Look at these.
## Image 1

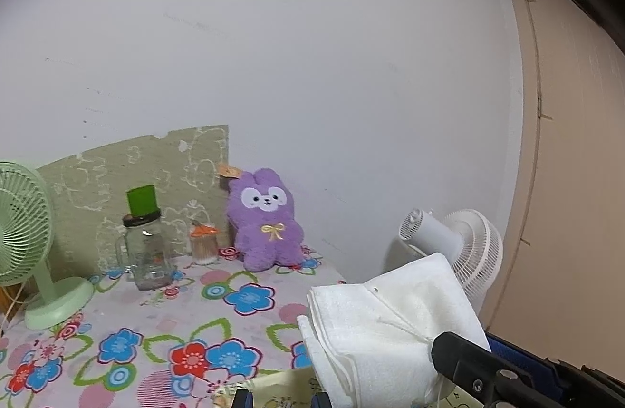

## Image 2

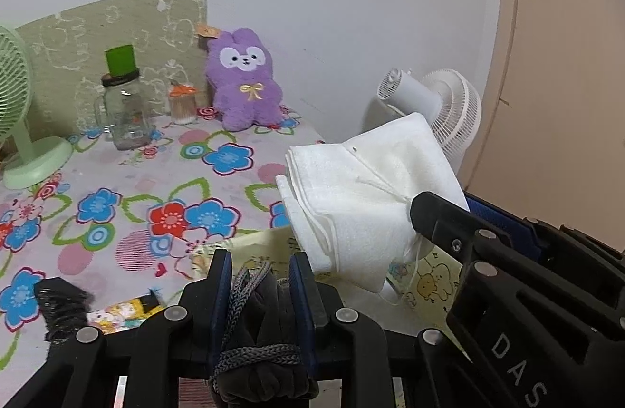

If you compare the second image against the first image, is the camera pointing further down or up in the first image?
up
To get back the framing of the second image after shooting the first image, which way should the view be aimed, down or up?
down
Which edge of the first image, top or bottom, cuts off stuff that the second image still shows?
bottom
